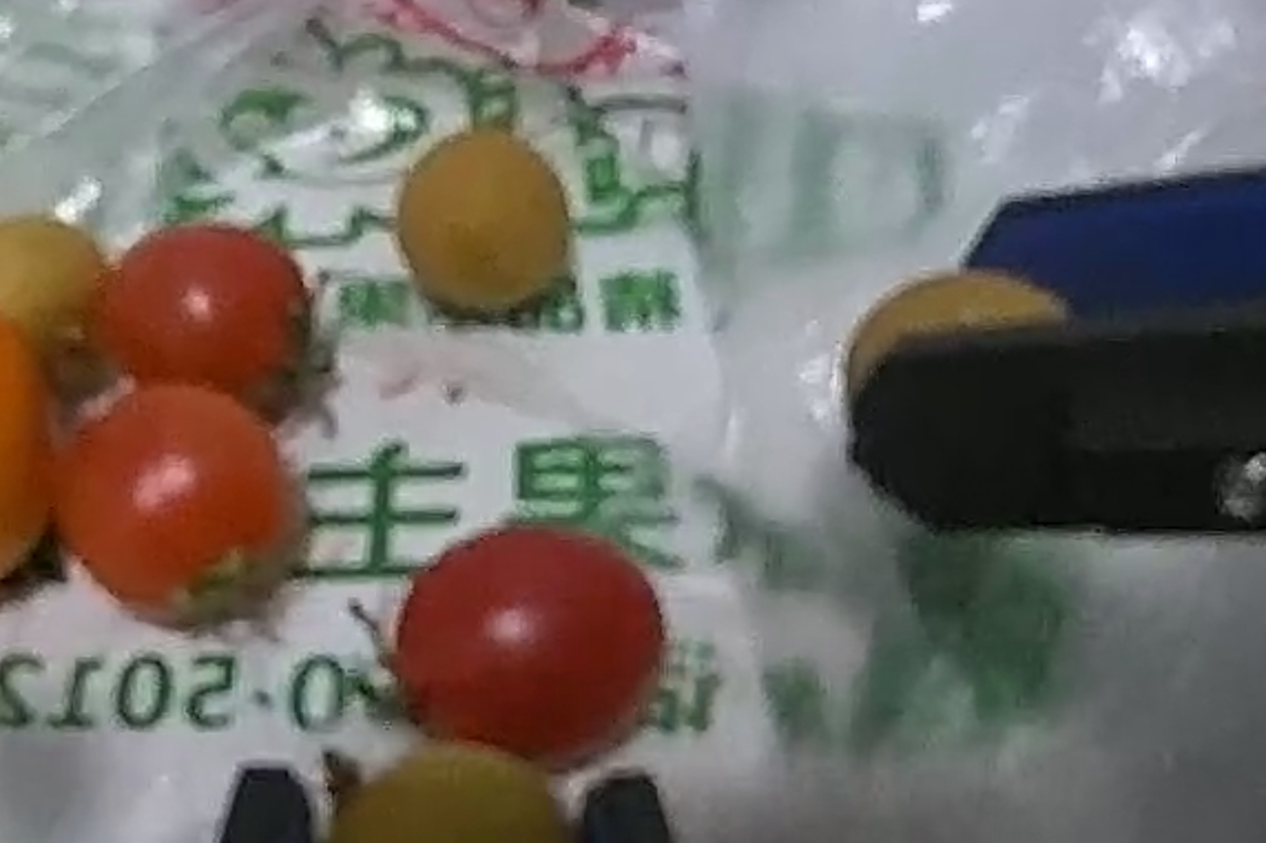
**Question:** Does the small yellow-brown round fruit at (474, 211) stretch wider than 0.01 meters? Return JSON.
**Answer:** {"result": true}

